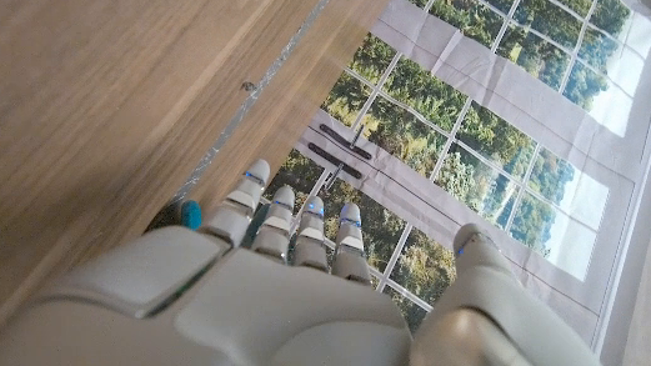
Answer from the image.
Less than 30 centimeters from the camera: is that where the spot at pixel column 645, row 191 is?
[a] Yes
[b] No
b
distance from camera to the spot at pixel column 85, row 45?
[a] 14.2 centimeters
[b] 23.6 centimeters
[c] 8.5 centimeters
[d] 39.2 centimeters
a
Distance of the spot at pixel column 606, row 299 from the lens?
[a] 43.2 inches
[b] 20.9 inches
b
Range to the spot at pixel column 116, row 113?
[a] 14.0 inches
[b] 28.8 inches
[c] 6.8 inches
c
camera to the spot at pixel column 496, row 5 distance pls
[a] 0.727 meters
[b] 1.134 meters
a
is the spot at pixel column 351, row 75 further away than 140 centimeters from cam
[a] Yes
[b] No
b
